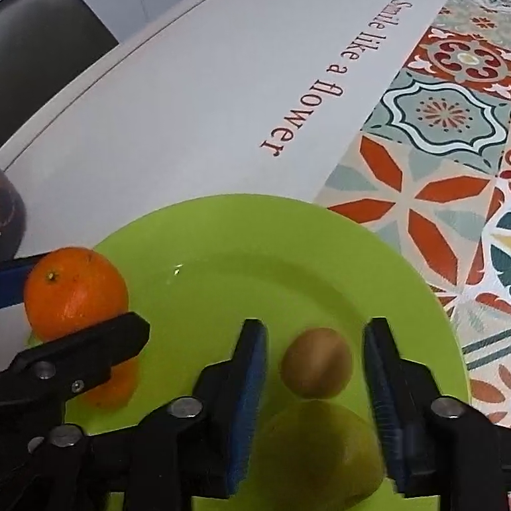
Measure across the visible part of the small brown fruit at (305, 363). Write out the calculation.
Physical size ≈ 2.9 cm
Edge pixels: (280, 363), (352, 363)
Size in pixels = 352 − 280 = 72 px
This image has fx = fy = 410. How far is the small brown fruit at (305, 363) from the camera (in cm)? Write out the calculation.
Depth = focal length × physical size / size in pixels = 410 × 2.9 / 72 = 16.5 cm
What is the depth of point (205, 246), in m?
0.211
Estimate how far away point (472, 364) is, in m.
0.181
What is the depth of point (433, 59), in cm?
33.0
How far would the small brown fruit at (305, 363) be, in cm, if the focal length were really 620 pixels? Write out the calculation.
Depth = focal length × physical size / size in pixels = 620 × 2.9 / 72 = 25.0 cm
